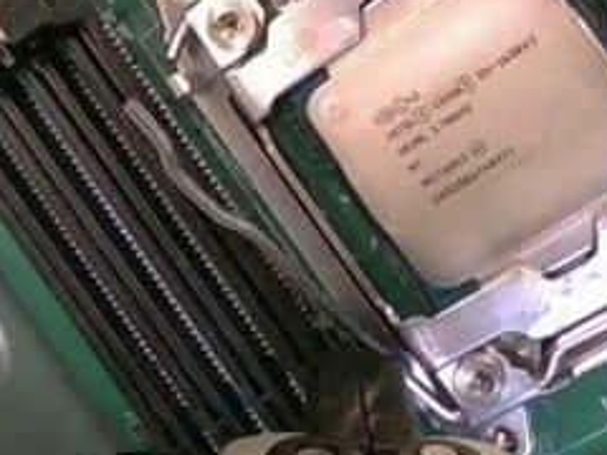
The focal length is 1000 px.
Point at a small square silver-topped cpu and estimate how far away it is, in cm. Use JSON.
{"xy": [476, 120], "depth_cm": 14.9}
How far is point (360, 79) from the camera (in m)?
0.15
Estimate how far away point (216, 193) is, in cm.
17.1
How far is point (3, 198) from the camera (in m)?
0.18
